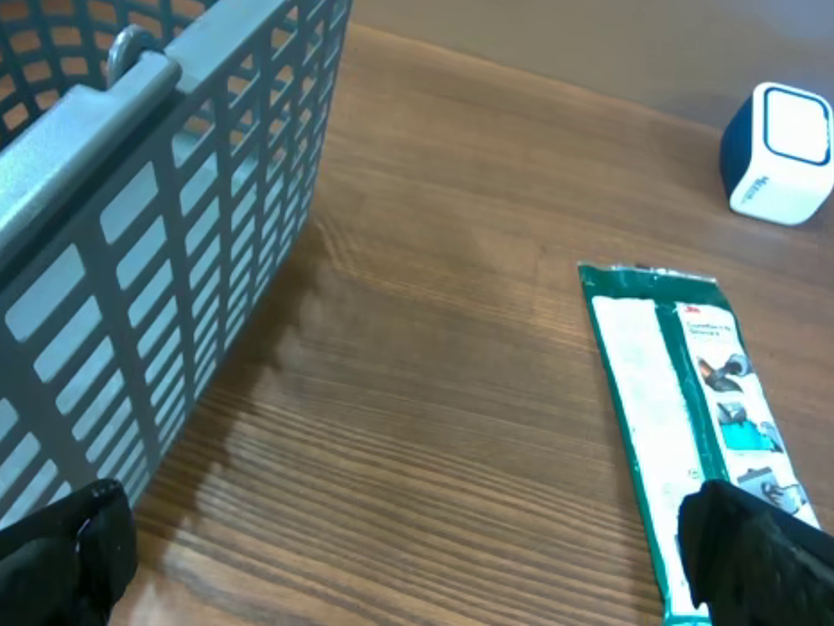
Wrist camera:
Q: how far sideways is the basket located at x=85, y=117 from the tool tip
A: Left: 0.078 m
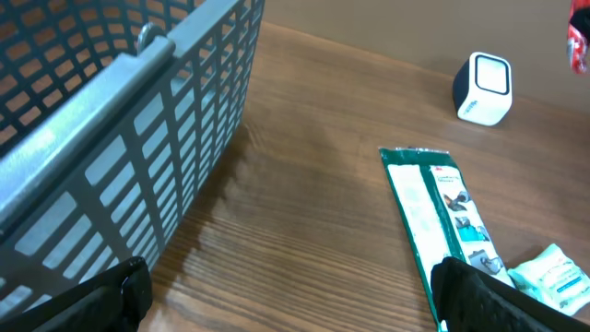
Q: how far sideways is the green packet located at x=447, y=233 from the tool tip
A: Right: 0.215 m
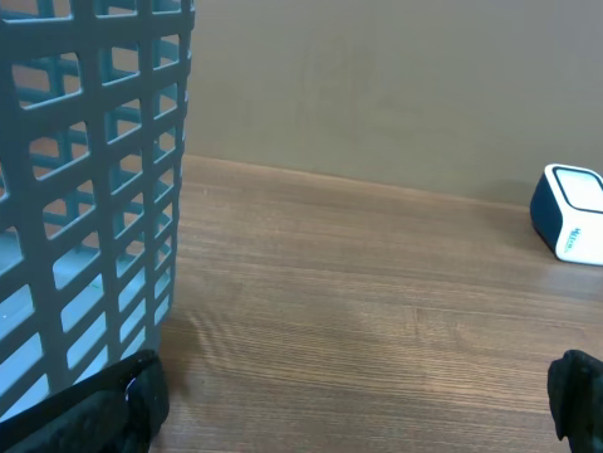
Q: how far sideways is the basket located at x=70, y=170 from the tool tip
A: Left: 0.102 m
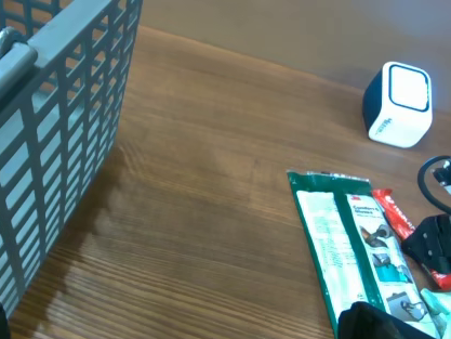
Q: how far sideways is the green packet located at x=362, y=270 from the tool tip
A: Right: 0.225 m
